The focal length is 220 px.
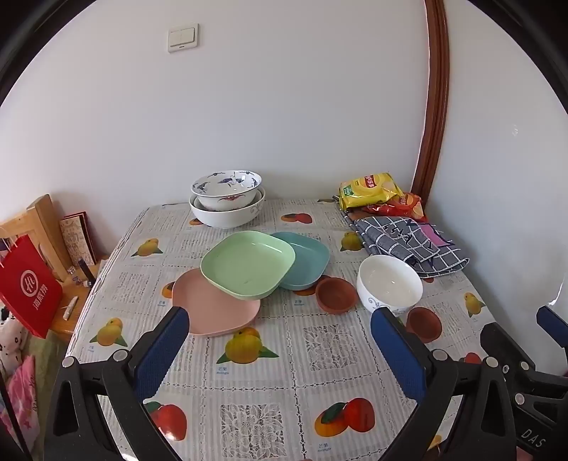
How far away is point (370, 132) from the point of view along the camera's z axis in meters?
0.58

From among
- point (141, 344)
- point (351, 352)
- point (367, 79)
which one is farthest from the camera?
point (367, 79)

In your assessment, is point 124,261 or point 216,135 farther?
point 216,135

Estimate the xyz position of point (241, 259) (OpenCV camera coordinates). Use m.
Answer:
(-0.069, 0.022, 0.388)

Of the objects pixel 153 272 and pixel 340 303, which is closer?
pixel 340 303

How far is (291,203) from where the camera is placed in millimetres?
643

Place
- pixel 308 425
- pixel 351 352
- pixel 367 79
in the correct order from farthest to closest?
pixel 367 79
pixel 351 352
pixel 308 425

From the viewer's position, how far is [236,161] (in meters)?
0.59

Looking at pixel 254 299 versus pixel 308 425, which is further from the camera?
pixel 254 299

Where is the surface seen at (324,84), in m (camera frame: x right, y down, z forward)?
(0.126, -0.460, 0.483)

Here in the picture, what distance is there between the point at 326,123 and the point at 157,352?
65.8 centimetres

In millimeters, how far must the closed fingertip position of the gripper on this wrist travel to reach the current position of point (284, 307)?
232

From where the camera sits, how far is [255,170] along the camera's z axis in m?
0.62

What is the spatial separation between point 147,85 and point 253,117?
1.129 feet

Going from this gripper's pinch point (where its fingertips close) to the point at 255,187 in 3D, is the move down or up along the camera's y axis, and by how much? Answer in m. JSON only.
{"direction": "up", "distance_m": 0.171}

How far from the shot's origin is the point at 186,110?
481mm

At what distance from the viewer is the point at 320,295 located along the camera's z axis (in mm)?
344

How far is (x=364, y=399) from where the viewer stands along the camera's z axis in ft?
0.74

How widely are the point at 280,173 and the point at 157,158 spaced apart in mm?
385

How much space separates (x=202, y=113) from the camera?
1.626 ft

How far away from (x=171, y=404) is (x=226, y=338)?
0.438 ft

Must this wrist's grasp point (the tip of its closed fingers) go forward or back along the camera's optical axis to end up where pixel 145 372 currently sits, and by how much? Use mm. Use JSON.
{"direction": "back", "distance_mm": 70}

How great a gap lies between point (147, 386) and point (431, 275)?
517 mm

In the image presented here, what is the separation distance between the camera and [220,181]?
0.58m

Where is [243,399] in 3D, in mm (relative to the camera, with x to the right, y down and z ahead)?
(-47, 196, 228)

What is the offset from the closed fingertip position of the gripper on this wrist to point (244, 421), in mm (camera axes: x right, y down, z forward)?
(-44, 181, 73)

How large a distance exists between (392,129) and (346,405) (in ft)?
2.45
